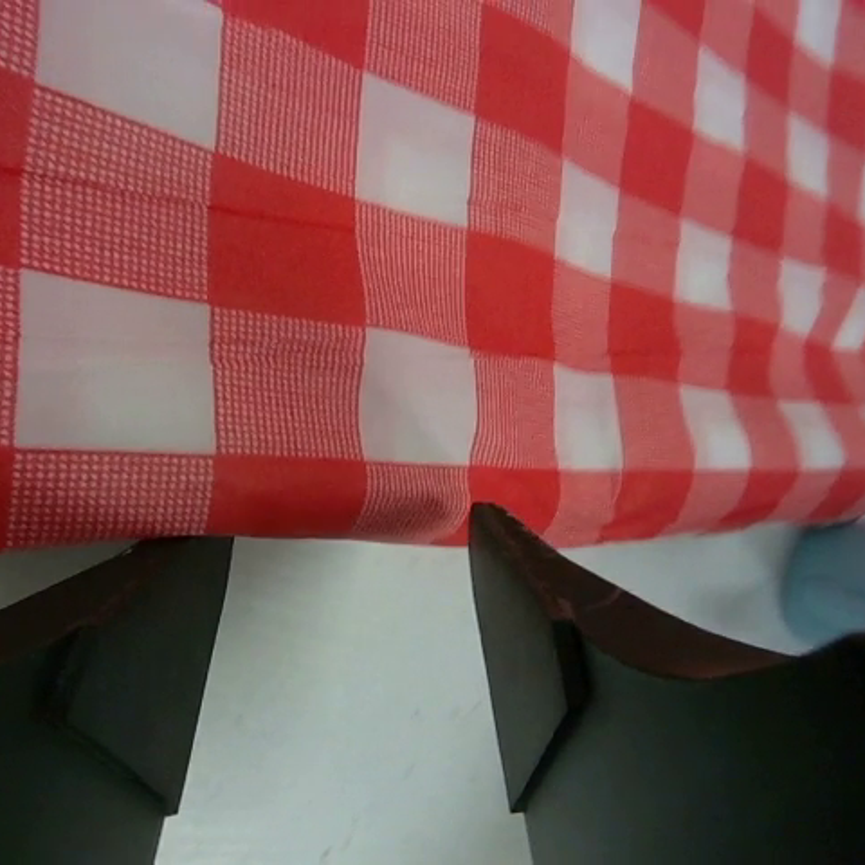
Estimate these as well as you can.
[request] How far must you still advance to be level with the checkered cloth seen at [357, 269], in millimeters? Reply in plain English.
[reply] Measured along the approach axis, the fingertips are short of the checkered cloth seen at [357, 269] by 39 millimeters.
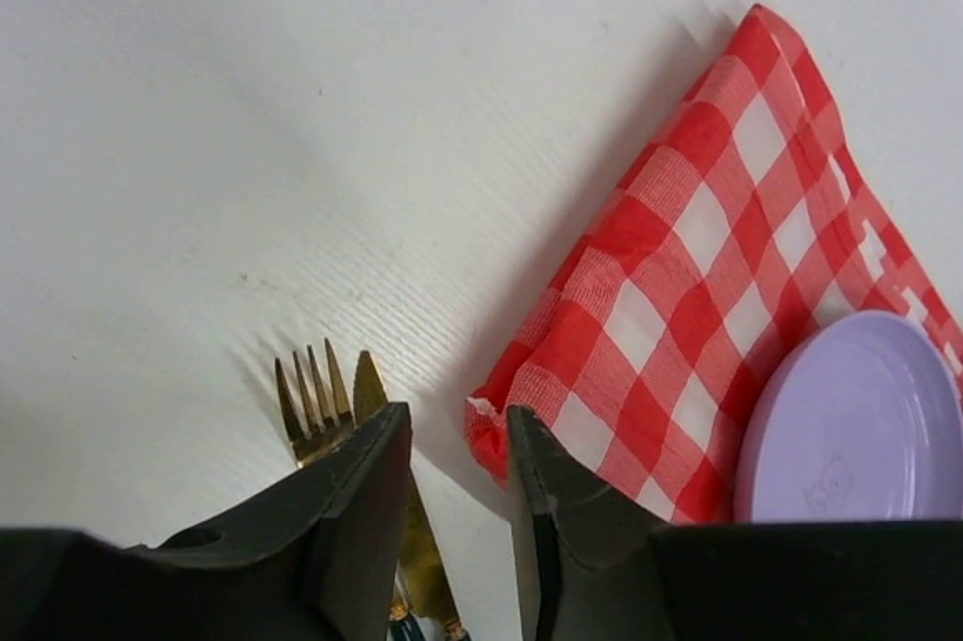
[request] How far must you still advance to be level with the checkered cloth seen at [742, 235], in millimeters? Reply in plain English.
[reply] Measured along the approach axis, the fingertips are short of the checkered cloth seen at [742, 235] by 142 millimeters.
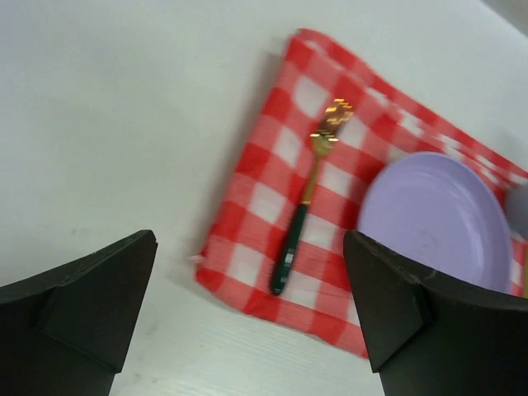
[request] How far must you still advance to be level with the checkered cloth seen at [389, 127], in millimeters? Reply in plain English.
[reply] Measured along the approach axis, the fingertips are short of the checkered cloth seen at [389, 127] by 195 millimeters.
